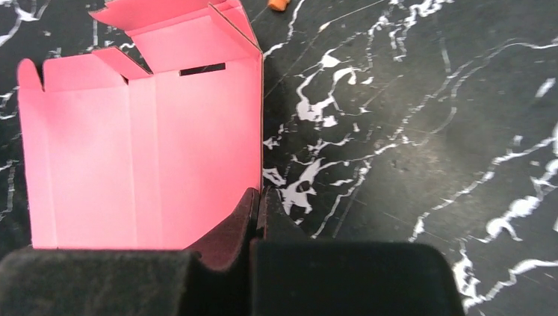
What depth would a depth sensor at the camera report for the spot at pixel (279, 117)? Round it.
8 in
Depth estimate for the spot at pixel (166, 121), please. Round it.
7 in
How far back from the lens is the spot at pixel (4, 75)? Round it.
10 in
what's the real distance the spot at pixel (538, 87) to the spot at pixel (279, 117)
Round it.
5 in
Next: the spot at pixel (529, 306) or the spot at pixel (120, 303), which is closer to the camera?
the spot at pixel (120, 303)
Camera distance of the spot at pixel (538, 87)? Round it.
6 in
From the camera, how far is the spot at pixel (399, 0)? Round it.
7 in
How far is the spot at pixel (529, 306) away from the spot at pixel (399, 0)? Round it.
7 in
